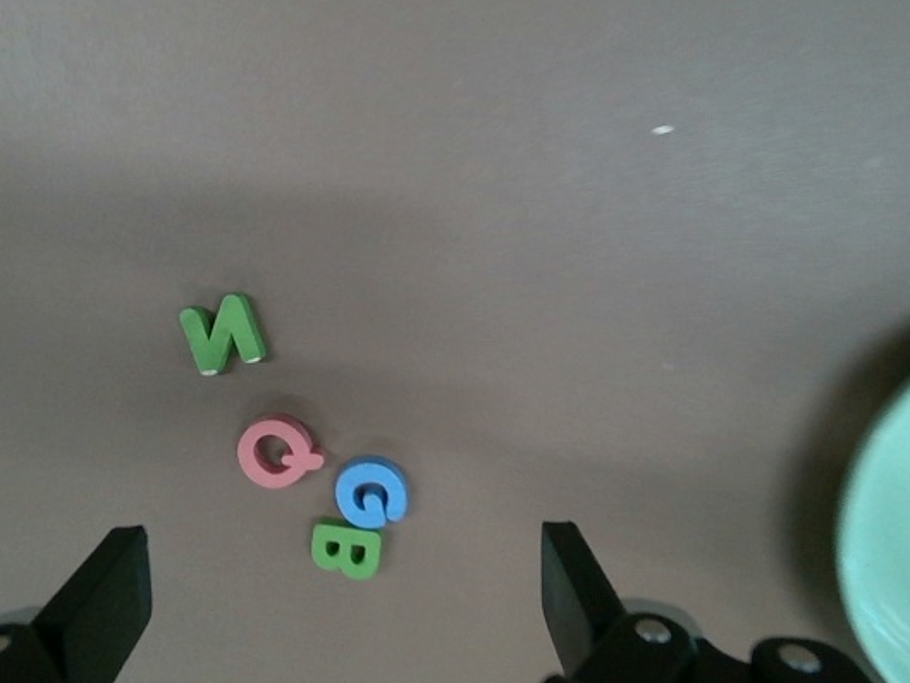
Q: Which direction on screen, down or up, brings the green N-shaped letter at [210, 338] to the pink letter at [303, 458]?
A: down
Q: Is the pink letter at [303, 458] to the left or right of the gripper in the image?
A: left
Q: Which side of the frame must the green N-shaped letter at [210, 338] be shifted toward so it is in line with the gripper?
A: right
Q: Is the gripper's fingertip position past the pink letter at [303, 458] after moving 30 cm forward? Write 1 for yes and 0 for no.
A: 1
